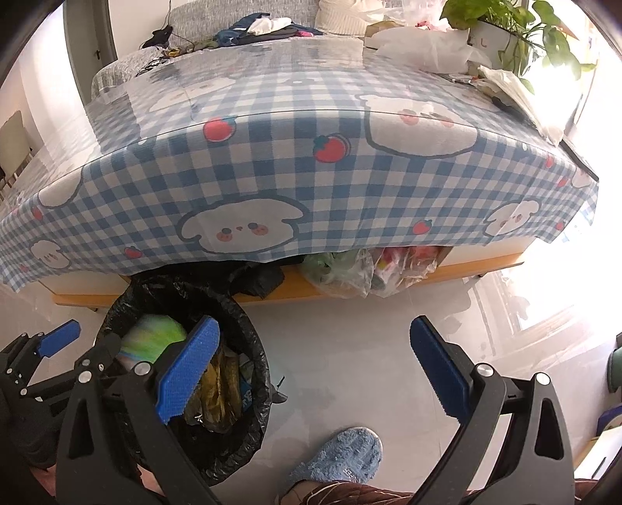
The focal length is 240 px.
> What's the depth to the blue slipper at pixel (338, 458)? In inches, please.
12.2
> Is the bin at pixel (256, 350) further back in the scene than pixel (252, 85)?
Yes
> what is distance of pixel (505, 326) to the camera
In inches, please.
21.2
